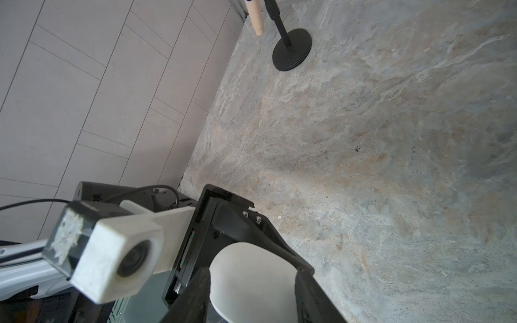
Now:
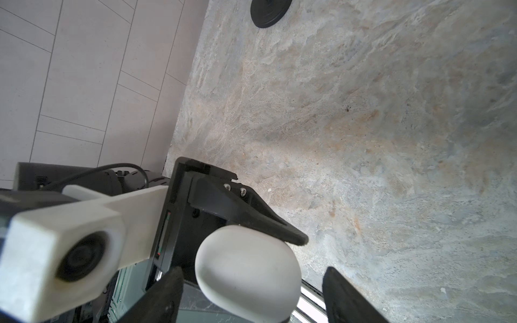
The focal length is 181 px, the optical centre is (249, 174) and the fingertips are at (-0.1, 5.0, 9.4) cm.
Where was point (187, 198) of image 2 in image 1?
[210, 220]
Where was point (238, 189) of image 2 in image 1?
[254, 217]
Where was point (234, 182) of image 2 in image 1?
[251, 210]
